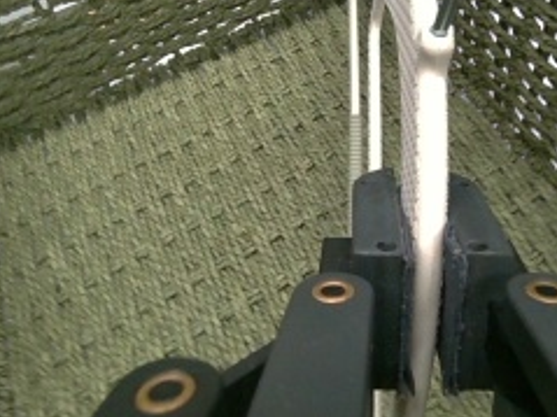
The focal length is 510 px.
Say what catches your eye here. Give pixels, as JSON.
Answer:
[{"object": "cream hanger", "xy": [427, 138]}]

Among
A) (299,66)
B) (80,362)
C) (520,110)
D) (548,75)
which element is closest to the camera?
(548,75)

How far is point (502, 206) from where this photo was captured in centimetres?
21.5

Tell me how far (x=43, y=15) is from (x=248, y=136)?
114mm

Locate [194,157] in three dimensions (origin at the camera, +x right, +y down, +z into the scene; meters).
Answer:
(-0.042, -0.027, 0.273)

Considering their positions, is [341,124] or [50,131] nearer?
[341,124]

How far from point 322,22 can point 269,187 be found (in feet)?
0.386

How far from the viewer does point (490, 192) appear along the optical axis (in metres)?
0.220

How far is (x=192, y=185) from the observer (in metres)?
0.266

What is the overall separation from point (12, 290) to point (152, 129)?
10.2cm

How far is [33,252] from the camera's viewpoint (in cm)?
26.9

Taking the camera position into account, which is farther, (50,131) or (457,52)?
(50,131)

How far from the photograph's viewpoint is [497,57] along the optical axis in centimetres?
20.7

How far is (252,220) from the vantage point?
0.245 meters

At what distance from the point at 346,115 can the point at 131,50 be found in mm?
126

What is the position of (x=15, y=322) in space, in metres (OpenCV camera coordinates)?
(-0.117, 0.051, 0.251)

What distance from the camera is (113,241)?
10.21 inches

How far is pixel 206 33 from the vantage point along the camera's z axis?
0.988 ft
